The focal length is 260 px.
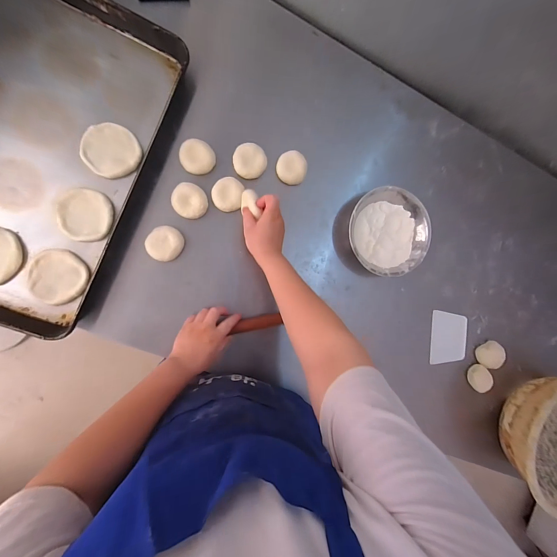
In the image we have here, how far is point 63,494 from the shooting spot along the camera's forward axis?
28.4 centimetres

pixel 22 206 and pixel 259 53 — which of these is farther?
pixel 259 53

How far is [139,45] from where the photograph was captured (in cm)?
52.1

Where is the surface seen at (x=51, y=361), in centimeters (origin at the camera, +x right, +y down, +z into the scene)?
(-98.7, 36.1, 114.9)

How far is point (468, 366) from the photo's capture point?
0.659m

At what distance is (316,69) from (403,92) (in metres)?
0.210

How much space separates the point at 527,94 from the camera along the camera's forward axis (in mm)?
541

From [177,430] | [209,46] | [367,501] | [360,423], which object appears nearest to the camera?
[367,501]

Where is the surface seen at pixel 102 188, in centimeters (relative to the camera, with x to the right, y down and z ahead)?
(-34.4, -17.6, 51.8)

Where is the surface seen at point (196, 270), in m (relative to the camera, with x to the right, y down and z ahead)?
(-0.169, -0.017, 0.548)

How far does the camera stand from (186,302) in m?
0.548

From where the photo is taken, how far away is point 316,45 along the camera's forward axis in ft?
1.980

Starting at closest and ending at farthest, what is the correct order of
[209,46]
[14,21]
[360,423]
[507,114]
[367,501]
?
[367,501] < [360,423] < [14,21] < [507,114] < [209,46]

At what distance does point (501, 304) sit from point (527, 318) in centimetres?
11.0

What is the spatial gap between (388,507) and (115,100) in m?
0.734

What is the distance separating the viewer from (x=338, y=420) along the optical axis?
0.288 m

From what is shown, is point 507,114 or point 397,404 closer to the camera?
point 397,404

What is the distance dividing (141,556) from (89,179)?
57.0 cm

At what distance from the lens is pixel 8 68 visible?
1.596 ft

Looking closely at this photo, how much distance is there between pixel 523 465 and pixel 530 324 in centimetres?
33.6

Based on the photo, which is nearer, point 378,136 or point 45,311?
point 45,311

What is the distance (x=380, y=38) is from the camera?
0.580m

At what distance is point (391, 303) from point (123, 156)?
2.156 ft
